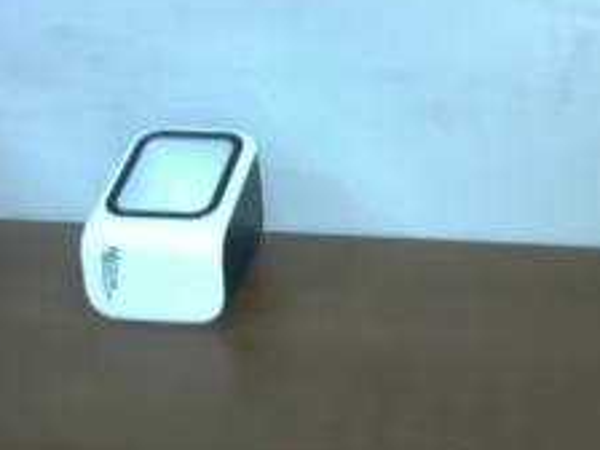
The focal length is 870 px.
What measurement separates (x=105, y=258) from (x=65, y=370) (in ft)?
0.239

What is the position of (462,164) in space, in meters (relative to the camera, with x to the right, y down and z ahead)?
(0.120, -0.045, 0.638)

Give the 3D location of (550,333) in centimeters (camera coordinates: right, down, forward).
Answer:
(15.8, 6.9, 53.1)

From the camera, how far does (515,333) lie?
0.535 metres

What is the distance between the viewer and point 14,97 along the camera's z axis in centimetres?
71.7

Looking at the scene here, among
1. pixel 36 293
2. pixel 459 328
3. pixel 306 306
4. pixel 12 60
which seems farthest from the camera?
pixel 12 60

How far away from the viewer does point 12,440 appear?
19.40 inches

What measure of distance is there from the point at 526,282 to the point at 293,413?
0.665ft

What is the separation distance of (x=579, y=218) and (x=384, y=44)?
0.627 feet

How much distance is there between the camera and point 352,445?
45.5 cm

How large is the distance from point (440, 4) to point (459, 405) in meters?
0.279

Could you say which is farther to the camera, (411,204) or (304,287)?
(411,204)

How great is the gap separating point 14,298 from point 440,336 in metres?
0.291

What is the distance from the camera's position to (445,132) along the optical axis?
24.88 inches

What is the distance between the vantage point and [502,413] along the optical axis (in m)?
0.462

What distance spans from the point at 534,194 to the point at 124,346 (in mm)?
301

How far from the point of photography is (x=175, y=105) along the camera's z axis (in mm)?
683

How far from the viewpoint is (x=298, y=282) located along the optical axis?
2.043 ft

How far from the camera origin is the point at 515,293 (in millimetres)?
582

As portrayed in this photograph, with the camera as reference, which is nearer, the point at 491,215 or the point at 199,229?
the point at 199,229

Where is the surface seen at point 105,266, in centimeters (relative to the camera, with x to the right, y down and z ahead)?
(-11.5, 2.7, 58.1)

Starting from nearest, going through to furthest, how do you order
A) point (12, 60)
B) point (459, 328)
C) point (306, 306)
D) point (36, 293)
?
point (459, 328), point (306, 306), point (36, 293), point (12, 60)

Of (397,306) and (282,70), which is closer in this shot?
(397,306)
